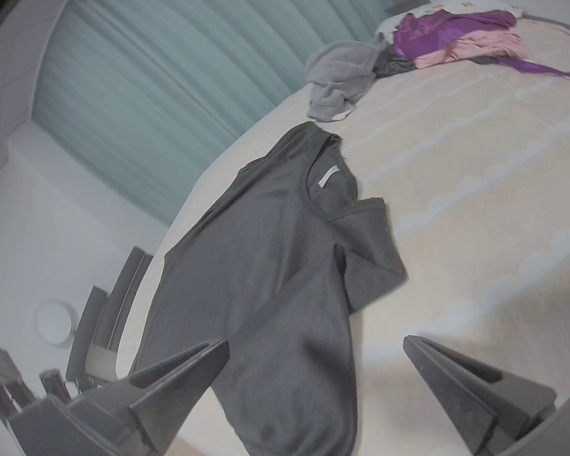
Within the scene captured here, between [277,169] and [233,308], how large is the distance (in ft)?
0.818

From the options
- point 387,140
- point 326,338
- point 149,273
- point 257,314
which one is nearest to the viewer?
point 326,338

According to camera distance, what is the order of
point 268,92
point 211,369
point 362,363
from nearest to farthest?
point 211,369, point 362,363, point 268,92

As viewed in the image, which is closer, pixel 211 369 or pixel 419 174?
pixel 211 369

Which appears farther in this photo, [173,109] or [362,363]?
[173,109]

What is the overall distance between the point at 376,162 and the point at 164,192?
244.1 centimetres

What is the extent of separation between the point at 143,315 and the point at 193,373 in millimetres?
677

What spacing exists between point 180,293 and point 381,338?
377mm

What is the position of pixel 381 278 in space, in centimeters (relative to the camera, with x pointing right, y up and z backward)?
(6.6, -3.4, -11.8)

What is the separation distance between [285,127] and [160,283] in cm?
58.9

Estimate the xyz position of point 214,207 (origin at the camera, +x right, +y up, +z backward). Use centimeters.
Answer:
(-17.1, 5.0, -46.2)

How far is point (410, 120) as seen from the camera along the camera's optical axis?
0.647 ft

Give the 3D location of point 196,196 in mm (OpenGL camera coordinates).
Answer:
(-449, 165, -949)

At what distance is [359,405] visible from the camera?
80 mm

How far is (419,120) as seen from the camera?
0.185 metres

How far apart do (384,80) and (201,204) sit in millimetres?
678

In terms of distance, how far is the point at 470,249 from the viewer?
87mm

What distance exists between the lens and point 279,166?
350 millimetres

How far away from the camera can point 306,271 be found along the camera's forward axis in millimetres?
167

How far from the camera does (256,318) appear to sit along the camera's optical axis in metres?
0.172

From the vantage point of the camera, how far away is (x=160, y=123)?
149.6cm

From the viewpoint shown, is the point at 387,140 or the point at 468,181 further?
the point at 387,140

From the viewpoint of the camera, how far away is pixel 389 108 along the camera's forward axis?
24.6 cm
